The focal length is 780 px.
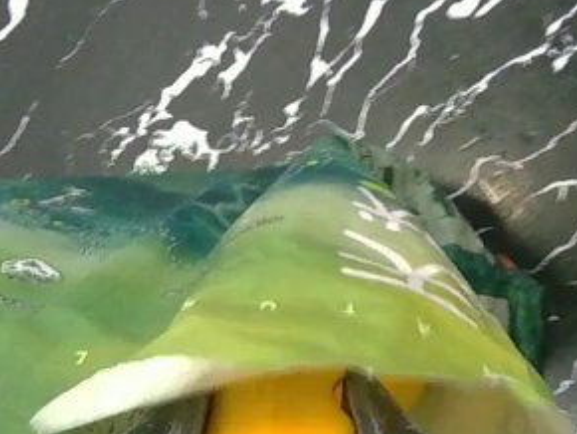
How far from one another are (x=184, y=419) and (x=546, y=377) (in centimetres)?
21.4

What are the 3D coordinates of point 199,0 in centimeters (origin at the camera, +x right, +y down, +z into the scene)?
(-4.2, -10.1, 37.9)

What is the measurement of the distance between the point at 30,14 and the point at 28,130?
0.204 feet

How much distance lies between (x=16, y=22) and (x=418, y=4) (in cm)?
22.6

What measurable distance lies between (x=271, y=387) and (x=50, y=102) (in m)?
0.337

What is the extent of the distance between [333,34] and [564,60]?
9.8 cm

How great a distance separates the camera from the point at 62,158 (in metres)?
0.409

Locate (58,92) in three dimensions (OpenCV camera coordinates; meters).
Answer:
(-0.120, -0.064, 0.414)

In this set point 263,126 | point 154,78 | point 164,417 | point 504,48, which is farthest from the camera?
point 154,78

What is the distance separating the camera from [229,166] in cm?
36.2

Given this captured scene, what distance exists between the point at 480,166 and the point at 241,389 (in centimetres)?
21.9

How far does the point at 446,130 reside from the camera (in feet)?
1.045

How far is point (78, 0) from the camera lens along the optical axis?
414 mm

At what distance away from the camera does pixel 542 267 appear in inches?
11.64

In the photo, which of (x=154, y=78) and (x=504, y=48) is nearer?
(x=504, y=48)

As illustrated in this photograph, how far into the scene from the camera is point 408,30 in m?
0.330

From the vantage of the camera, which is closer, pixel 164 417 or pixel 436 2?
pixel 164 417

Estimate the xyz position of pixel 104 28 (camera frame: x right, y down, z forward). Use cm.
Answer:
(-9.3, -9.4, 40.4)

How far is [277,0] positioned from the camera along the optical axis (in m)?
0.360

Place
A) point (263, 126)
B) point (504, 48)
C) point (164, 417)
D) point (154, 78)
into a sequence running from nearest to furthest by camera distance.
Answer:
point (164, 417) < point (504, 48) < point (263, 126) < point (154, 78)

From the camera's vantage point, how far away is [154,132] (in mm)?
384

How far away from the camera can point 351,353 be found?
0.383 ft

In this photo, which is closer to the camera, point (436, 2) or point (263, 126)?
point (436, 2)
